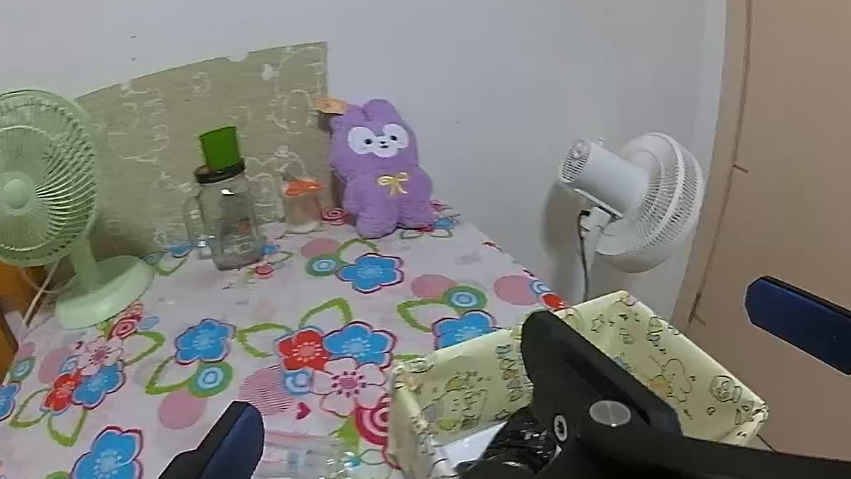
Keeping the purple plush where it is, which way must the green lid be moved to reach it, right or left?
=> Right
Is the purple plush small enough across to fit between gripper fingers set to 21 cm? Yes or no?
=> Yes
